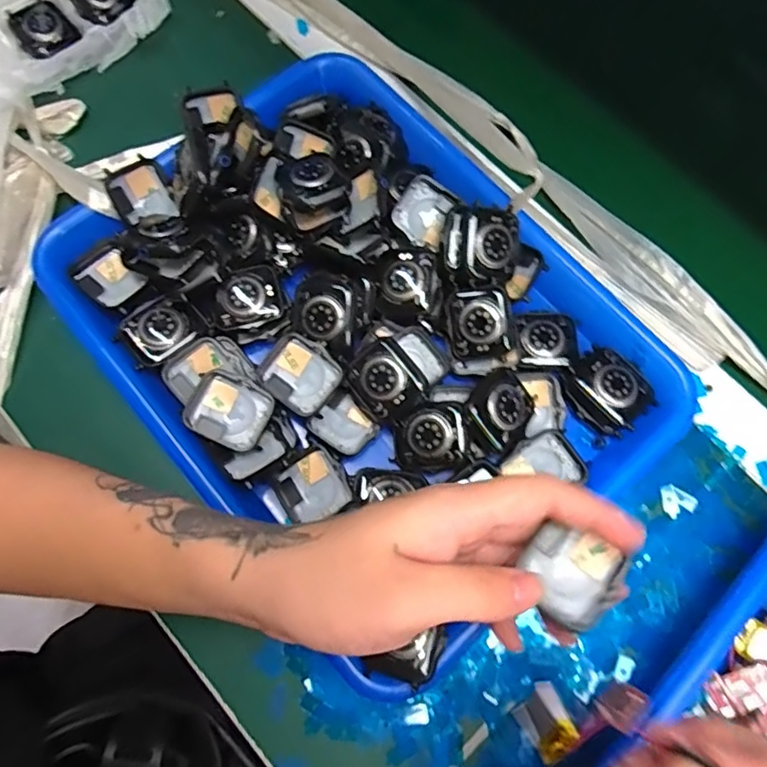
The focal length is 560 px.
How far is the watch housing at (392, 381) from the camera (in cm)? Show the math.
Edges: (360, 349), (408, 410)
Physical span ≈ 4.4 cm
Span in the image = √((408 - 360)² + (410 - 349)²) = 78 px
Distance from the camera = focal length · physical span / span in the image = 560 · 4.4 / 78 = 31.6 cm
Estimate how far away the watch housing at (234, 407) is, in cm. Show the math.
Edges: (195, 390), (264, 429)
Physical span ≈ 4.4 cm
Span in the image = √((264 - 195)² + (429 - 390)²) = 79 px
Distance from the camera = focal length · physical span / span in the image = 560 · 4.4 / 79 = 31.2 cm
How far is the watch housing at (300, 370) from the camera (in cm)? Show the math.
Edges: (271, 350), (330, 396)
Physical span ≈ 4.3 cm
Span in the image = √((330 - 271)² + (396 - 350)²) = 75 px
Distance from the camera = focal length · physical span / span in the image = 560 · 4.3 / 75 = 32.1 cm
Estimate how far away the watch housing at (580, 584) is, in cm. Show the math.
Edges: (522, 552), (612, 604)
Physical span ≈ 4.3 cm
Span in the image = √((612 - 522)² + (604 - 552)²) = 104 px
Distance from the camera = focal length · physical span / span in the image = 560 · 4.3 / 104 = 23.2 cm
